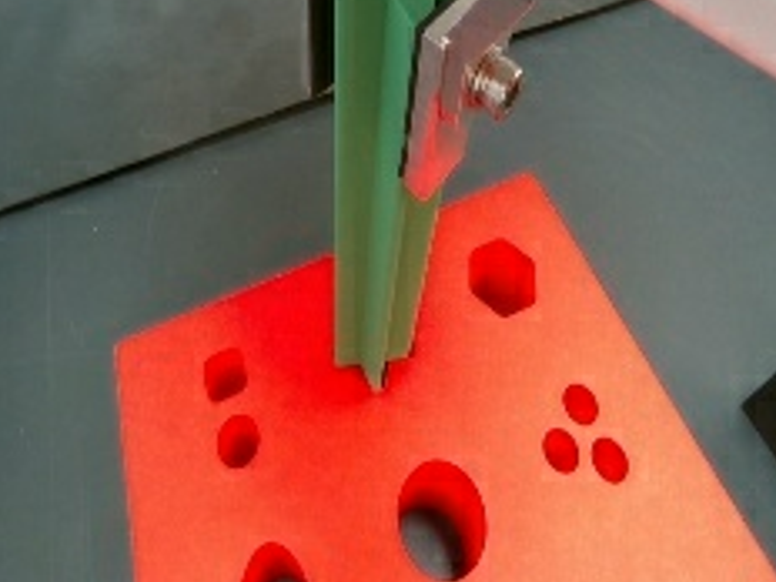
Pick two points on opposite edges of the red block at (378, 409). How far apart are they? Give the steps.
True size ~ 24.3 cm
Edge pixels: (122, 409), (673, 409)
Size in the image = 673 - 122 = 551 px
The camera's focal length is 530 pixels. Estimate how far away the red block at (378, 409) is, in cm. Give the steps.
Depth = focal length * true size / size in the image = 530 * 24.3 / 551 = 23.4 cm
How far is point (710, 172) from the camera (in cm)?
35.9
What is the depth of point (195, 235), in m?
0.337
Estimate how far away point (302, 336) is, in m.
0.247
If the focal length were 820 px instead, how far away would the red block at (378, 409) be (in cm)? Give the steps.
Depth = focal length * true size / size in the image = 820 * 24.3 / 551 = 36.2 cm
